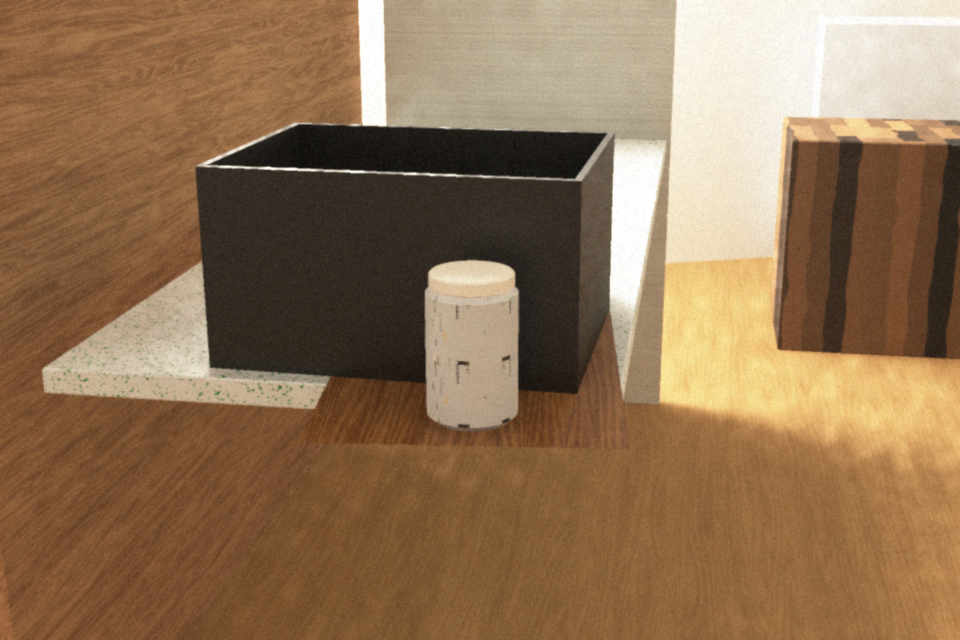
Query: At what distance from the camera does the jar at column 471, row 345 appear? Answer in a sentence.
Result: The jar at column 471, row 345 is at a depth of 1.16 meters.
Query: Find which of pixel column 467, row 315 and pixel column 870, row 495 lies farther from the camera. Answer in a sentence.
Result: Comparing how far pixel column 467, row 315 and pixel column 870, row 495 are from the camera, the farther is pixel column 870, row 495.
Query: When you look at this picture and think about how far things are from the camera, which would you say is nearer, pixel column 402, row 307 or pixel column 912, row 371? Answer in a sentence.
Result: Between pixel column 402, row 307 and pixel column 912, row 371, the one more in the foreground is pixel column 402, row 307.
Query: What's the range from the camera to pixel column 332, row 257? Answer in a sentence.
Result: Judging by eye, pixel column 332, row 257 is 1.29 meters from the camera.
